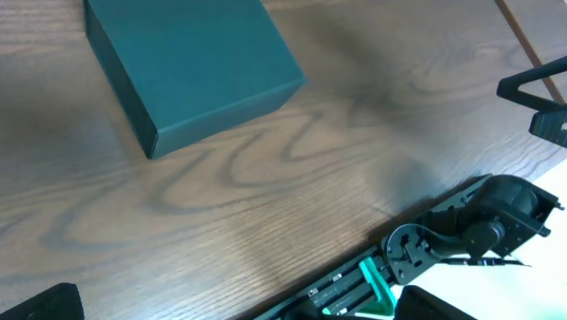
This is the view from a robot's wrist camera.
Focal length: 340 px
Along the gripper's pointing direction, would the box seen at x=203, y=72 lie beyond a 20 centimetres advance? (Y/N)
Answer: Y.
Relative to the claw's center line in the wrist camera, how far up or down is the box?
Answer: The box is 1.4 centimetres up.
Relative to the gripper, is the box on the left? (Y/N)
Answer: Y.
